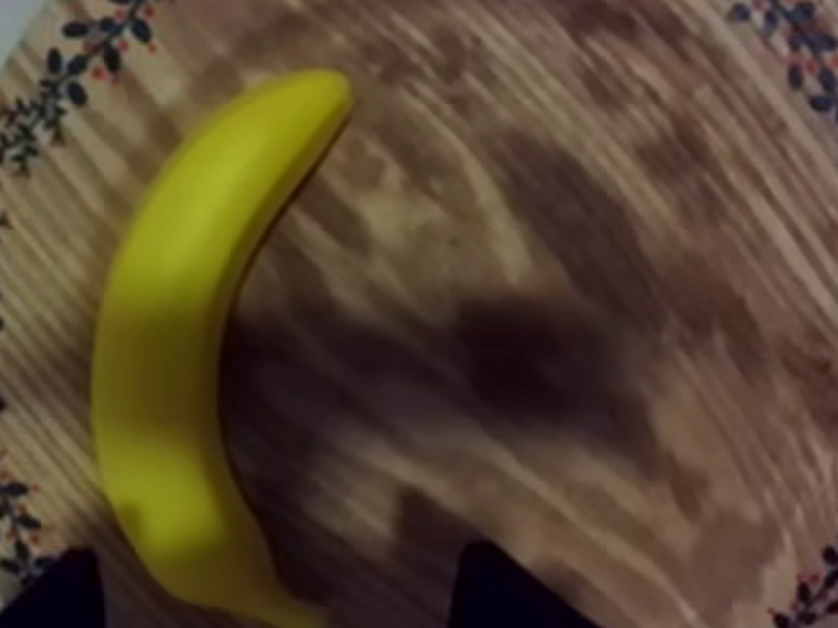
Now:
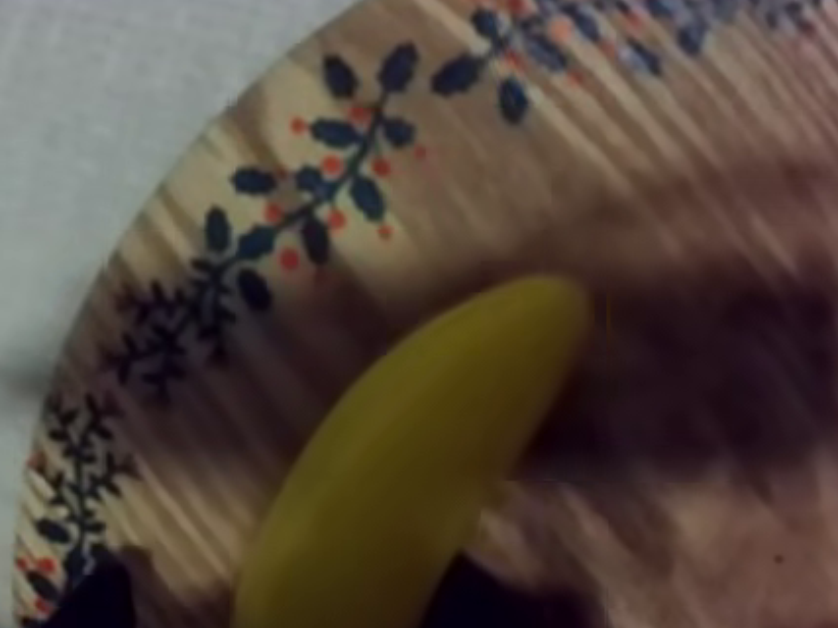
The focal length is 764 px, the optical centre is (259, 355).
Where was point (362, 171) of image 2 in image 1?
[137, 16]
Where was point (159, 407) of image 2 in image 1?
[23, 176]
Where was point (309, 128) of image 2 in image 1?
out of view
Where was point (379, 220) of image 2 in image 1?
[149, 43]
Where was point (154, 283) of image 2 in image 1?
[17, 98]
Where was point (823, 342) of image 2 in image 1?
[457, 86]
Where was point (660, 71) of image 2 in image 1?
out of view
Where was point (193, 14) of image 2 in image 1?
out of view
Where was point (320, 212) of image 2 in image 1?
[114, 43]
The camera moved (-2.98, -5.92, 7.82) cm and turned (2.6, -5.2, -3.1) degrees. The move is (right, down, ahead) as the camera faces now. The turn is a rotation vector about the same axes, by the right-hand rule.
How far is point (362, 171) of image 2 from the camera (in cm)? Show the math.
Match in image 1: (137, 16)
Lens distortion: too large to triangulate
Depth: about 13.7 cm
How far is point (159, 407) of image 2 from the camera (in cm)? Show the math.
Match in image 1: (23, 176)
Lens distortion: too large to triangulate
Depth: about 15.4 cm
